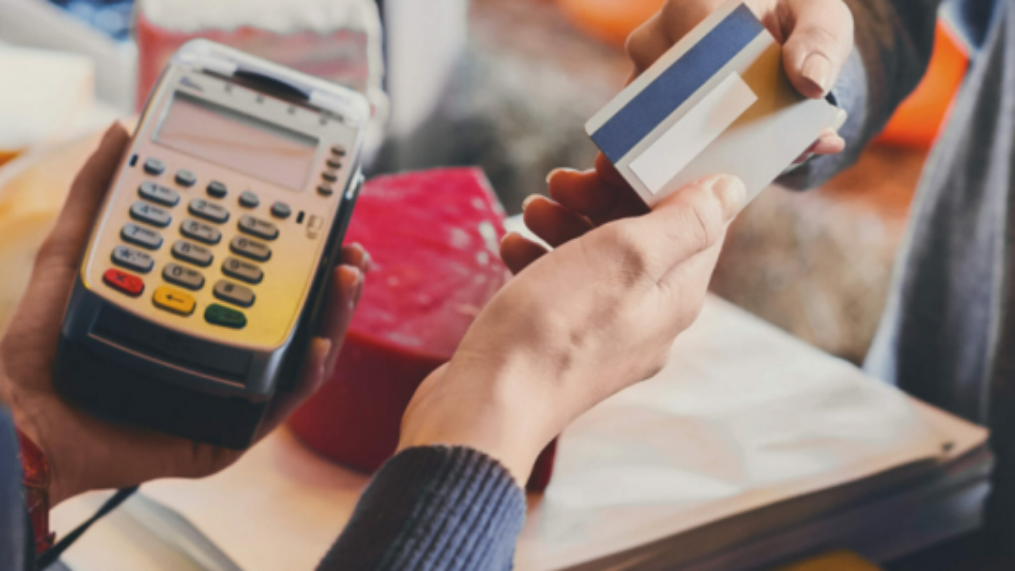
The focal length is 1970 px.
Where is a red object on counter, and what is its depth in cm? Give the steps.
Pixel: (408, 307)
Endpoints: (351, 464), (462, 168)
Size in the image = sqrt((462 - 351)**2 + (464 - 168)**2) = 316 px
True size ~ 12.9 cm
Depth = focal length * true size / size in the image = 1970 * 12.9 / 316 = 80.4 cm
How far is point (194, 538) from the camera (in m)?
0.77
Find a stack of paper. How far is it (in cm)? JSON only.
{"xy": [578, 545], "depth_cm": 76.9}
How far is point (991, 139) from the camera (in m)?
1.04
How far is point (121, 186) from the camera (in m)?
0.71
